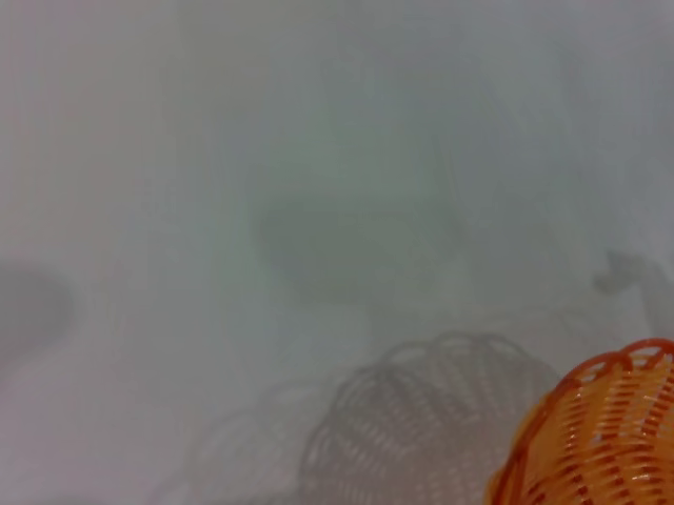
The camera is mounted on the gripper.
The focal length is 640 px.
Is the spot at (x=627, y=47) or the spot at (x=510, y=280) the nearer one?
Answer: The spot at (x=510, y=280).
Tell me the distance from the viewpoint to the spot at (x=58, y=346).
Answer: Approx. 7.9 in.
Please tell me the depth of the spot at (x=242, y=267) as seen from the camera.
Answer: Approx. 9.6 in.
Camera-to-spot at (x=441, y=343) range?
Answer: Approx. 11.1 in.
From where this photo was taken, how far away is the spot at (x=199, y=195)?
Answer: Approx. 9.7 in.
So how far away from us is the spot at (x=355, y=288) in this picture?
Answer: Approx. 10.6 in.
Distance, the spot at (x=355, y=288) to the spot at (x=58, y=346)?
Answer: Approx. 4.6 in.
